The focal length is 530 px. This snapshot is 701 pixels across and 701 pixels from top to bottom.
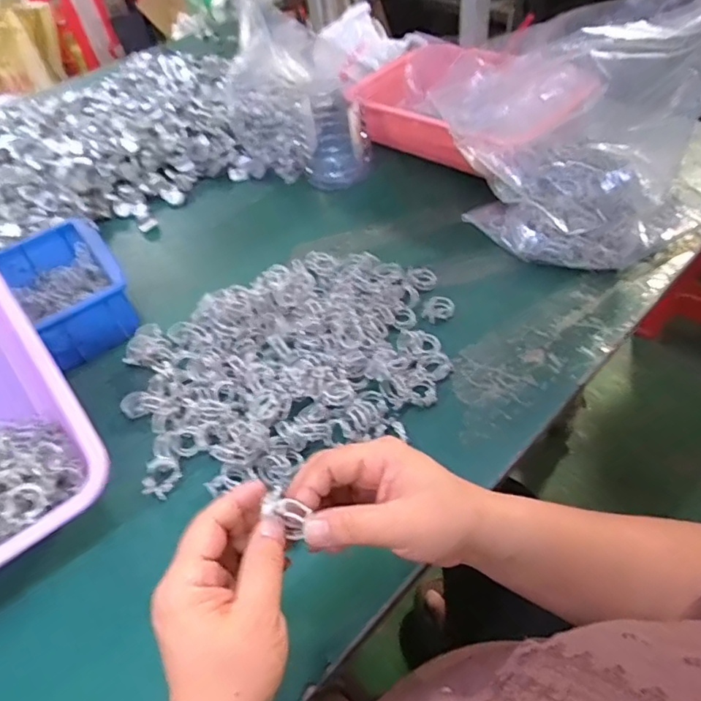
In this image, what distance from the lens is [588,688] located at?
0.753ft

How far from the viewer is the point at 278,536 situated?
0.976 ft

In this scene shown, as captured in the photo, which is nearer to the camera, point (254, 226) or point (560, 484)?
point (254, 226)

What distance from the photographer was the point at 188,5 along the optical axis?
208.3 cm

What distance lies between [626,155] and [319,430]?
1.318ft

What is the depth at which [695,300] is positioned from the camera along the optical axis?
1.224 metres

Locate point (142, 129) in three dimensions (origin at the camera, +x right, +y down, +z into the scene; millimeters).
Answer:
(-309, -329, 782)

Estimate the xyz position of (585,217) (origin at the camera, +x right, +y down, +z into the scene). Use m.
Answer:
(0.243, -0.137, 0.538)

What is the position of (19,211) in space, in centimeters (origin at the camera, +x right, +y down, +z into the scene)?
(-44.2, -18.6, 70.7)

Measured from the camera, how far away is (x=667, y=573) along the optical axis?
0.326 metres

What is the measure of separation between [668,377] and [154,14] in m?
2.583

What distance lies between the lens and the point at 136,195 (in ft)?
2.483

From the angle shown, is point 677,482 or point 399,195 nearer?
point 399,195

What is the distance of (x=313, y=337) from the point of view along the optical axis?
51.5 centimetres

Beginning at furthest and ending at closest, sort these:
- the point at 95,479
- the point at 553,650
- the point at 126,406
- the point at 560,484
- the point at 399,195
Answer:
the point at 560,484, the point at 399,195, the point at 126,406, the point at 95,479, the point at 553,650

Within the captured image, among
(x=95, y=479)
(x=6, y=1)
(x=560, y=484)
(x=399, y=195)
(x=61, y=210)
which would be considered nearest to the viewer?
(x=95, y=479)

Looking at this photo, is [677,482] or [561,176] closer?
[561,176]

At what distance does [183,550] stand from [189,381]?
0.250 metres

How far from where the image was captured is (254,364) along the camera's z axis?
19.82 inches

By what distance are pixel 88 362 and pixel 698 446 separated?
4.124 ft

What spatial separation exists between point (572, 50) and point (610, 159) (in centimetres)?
11.4

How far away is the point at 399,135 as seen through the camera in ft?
2.319

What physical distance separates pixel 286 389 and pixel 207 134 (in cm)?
50.4
